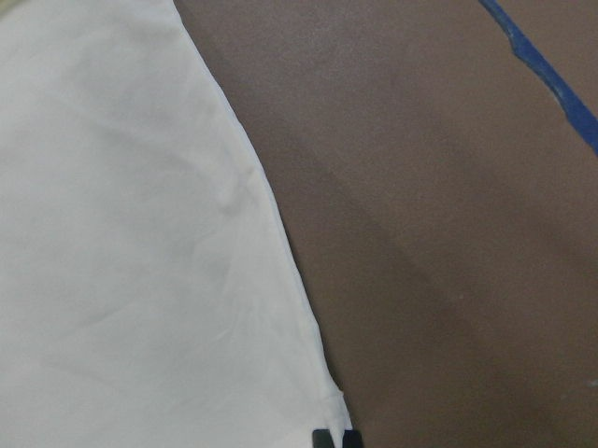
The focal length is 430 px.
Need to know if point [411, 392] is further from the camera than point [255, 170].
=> No.
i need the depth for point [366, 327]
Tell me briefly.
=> Close to 195 millimeters.
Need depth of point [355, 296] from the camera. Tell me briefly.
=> 199 millimeters or so.
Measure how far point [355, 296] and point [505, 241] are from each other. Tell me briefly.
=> They're about 71 millimeters apart.
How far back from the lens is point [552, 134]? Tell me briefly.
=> It's about 196 millimeters away.
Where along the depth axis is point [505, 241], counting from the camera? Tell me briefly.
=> Somewhere near 190 millimeters.
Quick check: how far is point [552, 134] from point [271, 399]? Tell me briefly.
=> It comes to 175 millimeters.
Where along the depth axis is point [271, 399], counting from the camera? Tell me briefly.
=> Point [271, 399] sits about 195 millimeters away.
